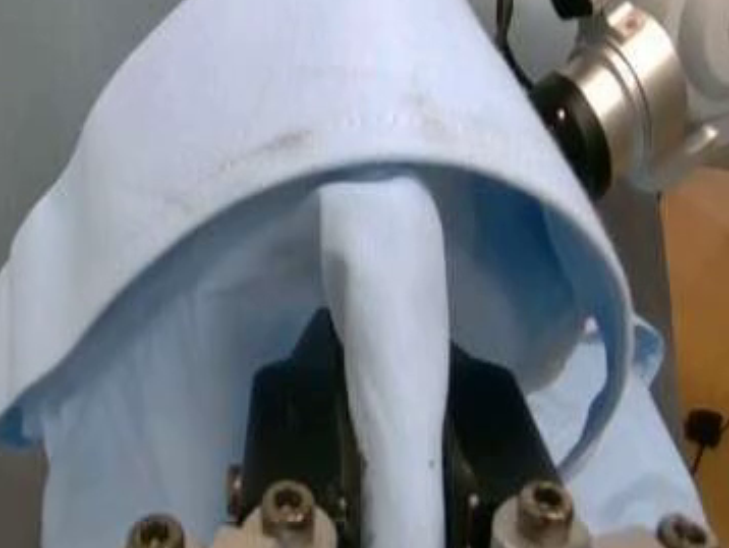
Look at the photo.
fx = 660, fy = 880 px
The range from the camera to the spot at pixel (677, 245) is 1320 mm.
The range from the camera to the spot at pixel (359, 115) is 123 mm.
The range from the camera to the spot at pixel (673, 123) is 493 mm.
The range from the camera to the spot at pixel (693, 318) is 1195 mm.
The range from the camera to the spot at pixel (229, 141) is 129 mm.
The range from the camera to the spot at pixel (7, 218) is 620 mm.
